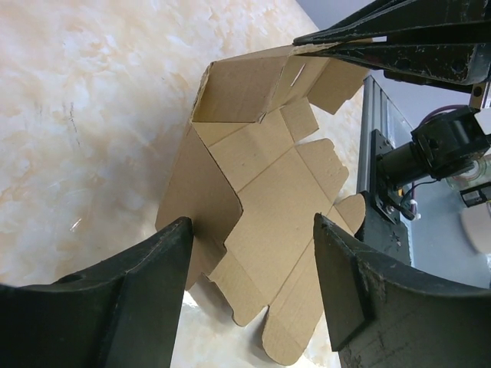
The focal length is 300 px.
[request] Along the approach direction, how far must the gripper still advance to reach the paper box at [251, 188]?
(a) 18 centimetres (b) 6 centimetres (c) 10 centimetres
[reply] (c) 10 centimetres
